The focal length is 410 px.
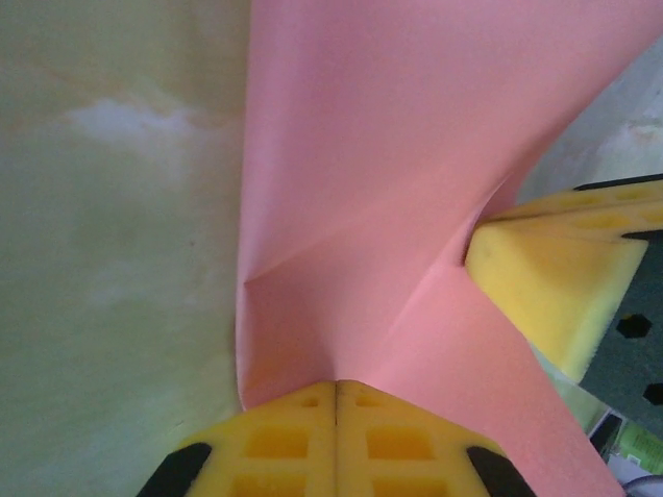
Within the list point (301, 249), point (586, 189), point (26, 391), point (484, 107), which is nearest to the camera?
point (26, 391)

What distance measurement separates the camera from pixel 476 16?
0.277 feet

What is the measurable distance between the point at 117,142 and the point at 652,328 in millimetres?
103

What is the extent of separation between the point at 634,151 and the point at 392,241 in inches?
6.83

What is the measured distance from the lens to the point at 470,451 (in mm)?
61

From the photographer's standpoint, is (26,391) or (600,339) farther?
(600,339)

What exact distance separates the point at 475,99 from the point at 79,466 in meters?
0.10

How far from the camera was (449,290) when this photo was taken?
116mm

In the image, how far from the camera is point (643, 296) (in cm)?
8.2

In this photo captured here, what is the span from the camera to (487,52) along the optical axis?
9.1 cm

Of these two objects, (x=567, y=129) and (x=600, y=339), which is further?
(x=567, y=129)

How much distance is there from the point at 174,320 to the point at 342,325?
1.52 inches

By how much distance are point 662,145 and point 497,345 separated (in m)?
0.18

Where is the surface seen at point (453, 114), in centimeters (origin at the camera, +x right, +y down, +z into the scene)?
(2.7, -3.0, 9.1)

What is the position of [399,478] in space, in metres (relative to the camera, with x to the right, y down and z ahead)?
(0.010, 0.033, 0.057)

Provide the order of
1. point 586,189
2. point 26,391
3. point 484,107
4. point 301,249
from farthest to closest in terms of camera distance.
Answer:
point 586,189, point 484,107, point 301,249, point 26,391

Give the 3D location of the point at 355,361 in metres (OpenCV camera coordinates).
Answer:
(0.006, 0.027, 0.097)

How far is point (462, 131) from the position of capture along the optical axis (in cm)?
9.6

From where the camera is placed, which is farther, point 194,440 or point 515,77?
point 515,77

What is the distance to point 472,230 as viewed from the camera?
114mm

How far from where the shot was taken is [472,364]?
0.446 feet

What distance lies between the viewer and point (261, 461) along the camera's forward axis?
0.06 meters
